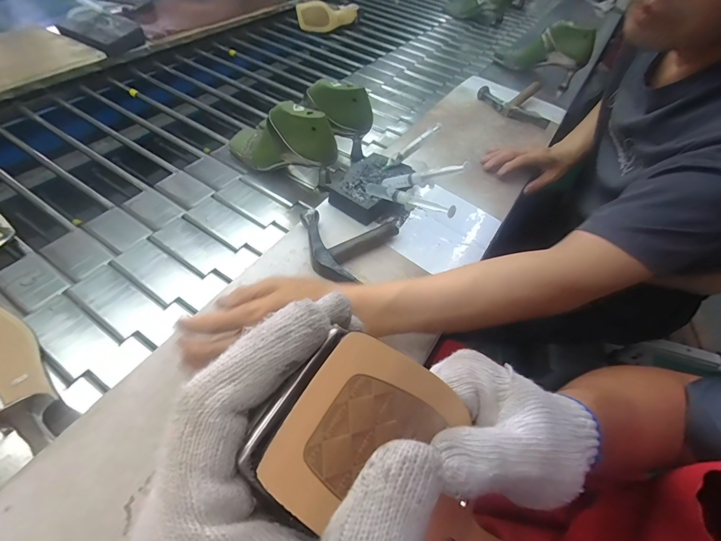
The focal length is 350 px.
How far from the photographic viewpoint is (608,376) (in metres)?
0.319

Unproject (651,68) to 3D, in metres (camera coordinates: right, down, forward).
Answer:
(0.383, -0.266, 0.462)

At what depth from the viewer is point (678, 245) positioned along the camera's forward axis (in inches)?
13.70

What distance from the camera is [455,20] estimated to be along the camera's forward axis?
1.352 metres

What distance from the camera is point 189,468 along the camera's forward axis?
110 mm

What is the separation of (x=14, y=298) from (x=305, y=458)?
1.794 ft

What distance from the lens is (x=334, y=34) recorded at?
1149 millimetres

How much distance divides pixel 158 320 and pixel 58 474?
0.195 metres

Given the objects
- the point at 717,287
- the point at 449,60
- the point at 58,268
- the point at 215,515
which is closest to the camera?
the point at 215,515

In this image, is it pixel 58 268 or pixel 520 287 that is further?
pixel 58 268

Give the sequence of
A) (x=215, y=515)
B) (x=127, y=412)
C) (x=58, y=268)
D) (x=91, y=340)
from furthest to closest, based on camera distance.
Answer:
(x=58, y=268) → (x=91, y=340) → (x=127, y=412) → (x=215, y=515)

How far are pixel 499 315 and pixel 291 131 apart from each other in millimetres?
438

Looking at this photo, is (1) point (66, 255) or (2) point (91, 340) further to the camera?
(1) point (66, 255)

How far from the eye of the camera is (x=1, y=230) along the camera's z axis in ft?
1.643

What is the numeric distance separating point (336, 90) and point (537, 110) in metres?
0.473

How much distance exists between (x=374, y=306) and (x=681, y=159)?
0.351 meters

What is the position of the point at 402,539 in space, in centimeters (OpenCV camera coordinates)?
(1.2, 7.5, 9.8)

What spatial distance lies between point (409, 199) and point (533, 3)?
1979 millimetres

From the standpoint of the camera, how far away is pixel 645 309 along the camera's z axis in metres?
0.688

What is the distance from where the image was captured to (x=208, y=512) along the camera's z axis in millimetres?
109

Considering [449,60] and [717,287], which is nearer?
[717,287]

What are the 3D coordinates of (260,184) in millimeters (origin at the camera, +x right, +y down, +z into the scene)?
(-189, -162, 662)

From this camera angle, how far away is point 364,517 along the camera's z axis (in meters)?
0.100
